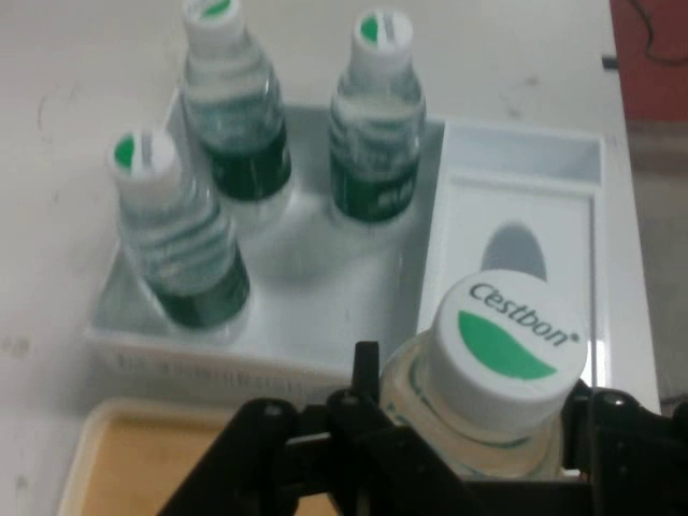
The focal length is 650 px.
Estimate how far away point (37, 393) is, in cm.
44.2
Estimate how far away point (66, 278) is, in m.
0.484
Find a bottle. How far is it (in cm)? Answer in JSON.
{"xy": [177, 239], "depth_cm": 33.7}
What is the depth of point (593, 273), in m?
0.396
